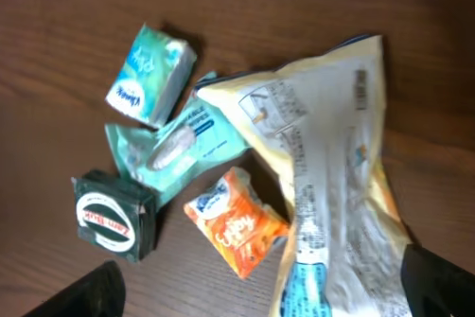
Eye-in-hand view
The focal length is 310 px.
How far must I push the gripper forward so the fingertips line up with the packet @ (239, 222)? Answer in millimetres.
108 mm.
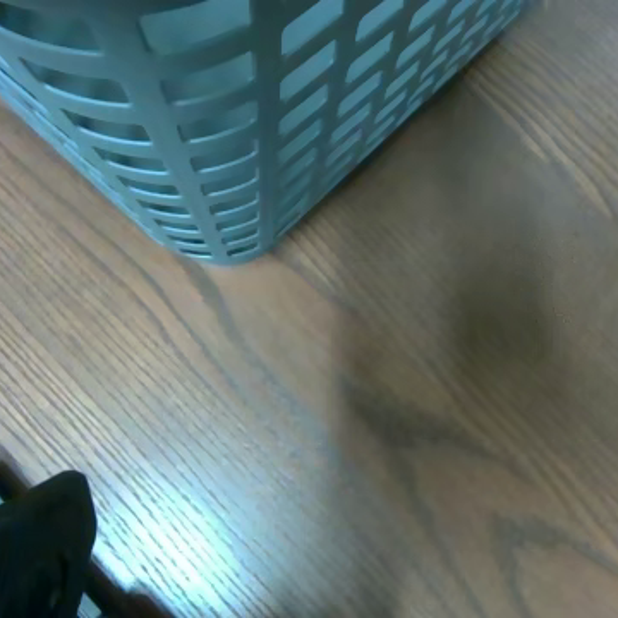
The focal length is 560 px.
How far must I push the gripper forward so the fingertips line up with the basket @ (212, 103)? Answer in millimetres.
108 mm.
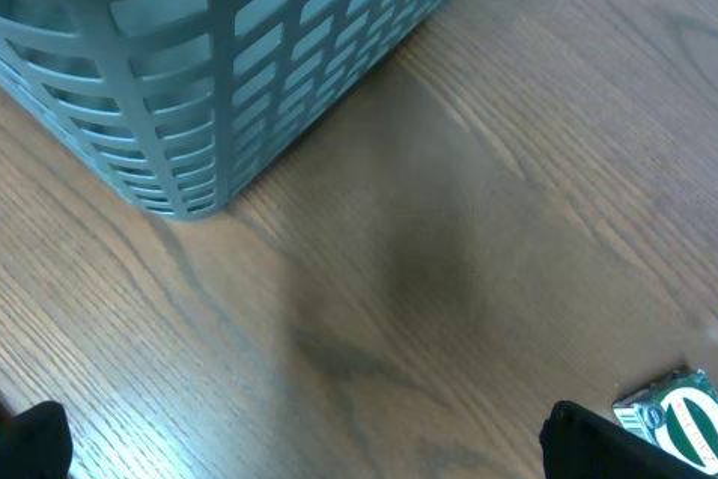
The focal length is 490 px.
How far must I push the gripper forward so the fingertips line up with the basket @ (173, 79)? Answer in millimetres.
108 mm.
